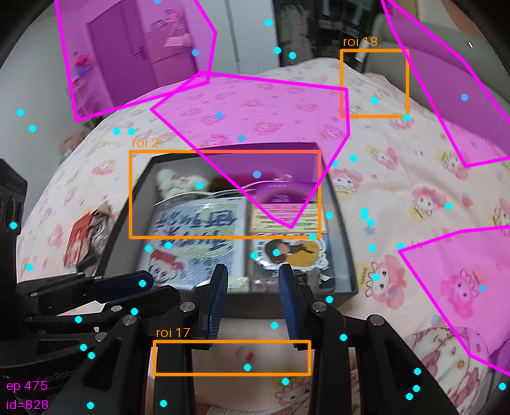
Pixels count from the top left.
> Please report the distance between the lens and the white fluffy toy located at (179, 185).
about 33.1cm
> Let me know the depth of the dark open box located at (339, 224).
about 20.5cm
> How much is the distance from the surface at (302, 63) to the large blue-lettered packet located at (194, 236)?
about 118.2cm
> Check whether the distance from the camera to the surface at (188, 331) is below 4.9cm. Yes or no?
no
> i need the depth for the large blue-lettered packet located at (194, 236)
about 28.7cm
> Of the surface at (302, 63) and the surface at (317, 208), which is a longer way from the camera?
the surface at (302, 63)
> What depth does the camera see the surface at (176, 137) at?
about 55.5cm
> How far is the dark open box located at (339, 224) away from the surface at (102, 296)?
about 24.0cm
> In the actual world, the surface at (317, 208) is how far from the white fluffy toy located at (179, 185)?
about 23.7cm
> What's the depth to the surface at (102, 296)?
about 10.9cm
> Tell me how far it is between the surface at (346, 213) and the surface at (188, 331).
about 31.3cm
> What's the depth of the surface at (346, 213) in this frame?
about 31.0cm
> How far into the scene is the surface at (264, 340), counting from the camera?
about 22.5cm
